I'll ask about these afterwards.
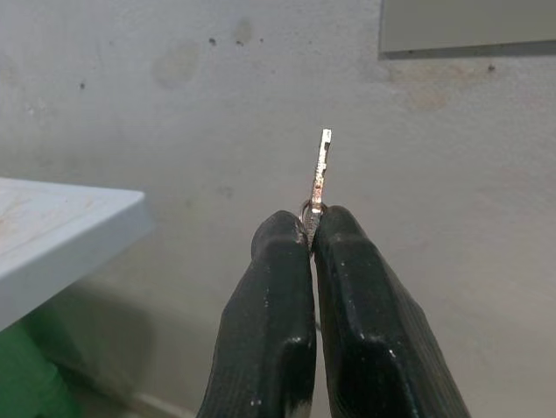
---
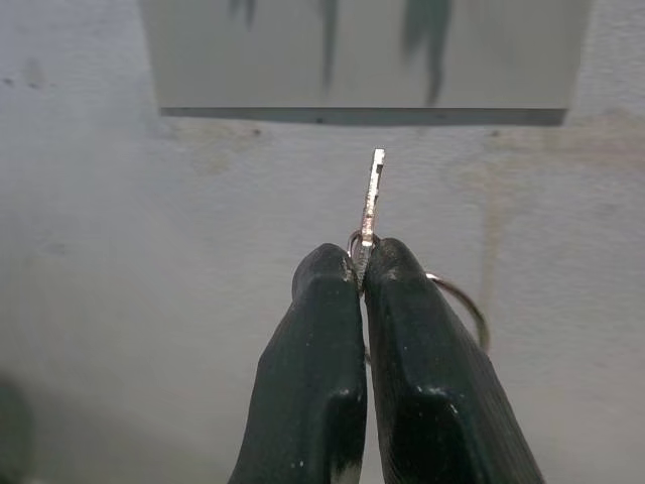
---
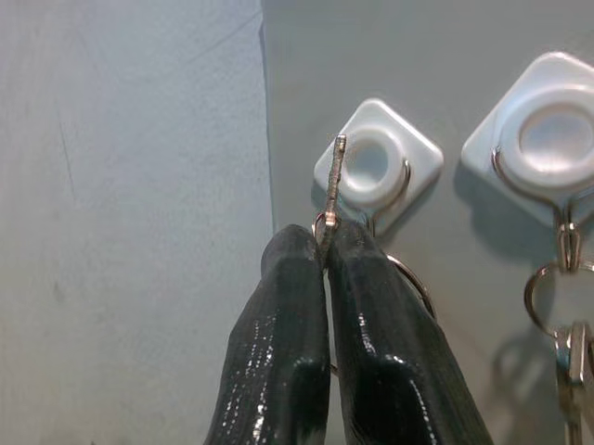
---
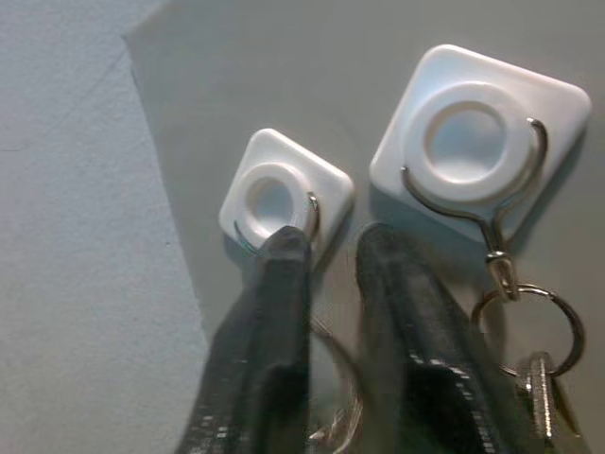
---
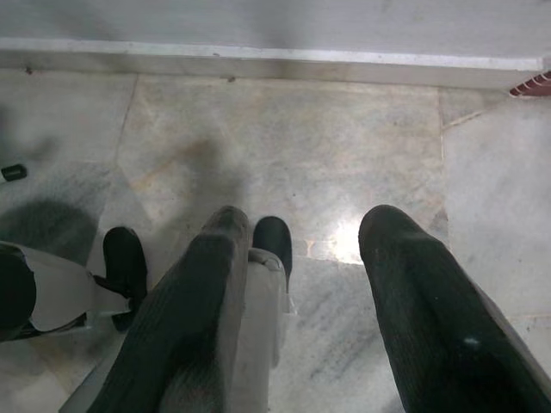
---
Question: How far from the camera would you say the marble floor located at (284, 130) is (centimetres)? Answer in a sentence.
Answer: In this image, the depth of the marble floor located at (284, 130) is roughly 64.1 centimeters.

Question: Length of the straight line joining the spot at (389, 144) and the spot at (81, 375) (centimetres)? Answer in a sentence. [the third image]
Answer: Going straight from the spot at (389, 144) to the spot at (81, 375) covers 33.2 centimeters.

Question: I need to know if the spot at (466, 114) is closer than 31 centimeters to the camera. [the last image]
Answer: No.

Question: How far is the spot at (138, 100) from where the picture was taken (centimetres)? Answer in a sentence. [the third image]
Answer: The camera sees the spot at (138, 100) at a depth of 24.0 centimeters.

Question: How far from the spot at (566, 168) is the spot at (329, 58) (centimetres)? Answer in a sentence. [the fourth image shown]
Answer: A string stretched from the spot at (329, 58) to the spot at (566, 168) would measure 6.7 centimeters.

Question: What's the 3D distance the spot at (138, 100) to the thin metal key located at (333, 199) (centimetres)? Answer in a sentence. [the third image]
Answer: Measured in 3D, the distance from the spot at (138, 100) to the thin metal key located at (333, 199) is 17.7 centimeters.

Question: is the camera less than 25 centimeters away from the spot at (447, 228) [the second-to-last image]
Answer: Yes.

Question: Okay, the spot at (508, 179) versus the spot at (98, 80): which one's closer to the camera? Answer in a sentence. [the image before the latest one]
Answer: Measured from the camera, the closer of the spot at (508, 179) and the spot at (98, 80) is the spot at (508, 179).

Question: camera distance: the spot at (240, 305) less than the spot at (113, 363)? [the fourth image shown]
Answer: Yes.

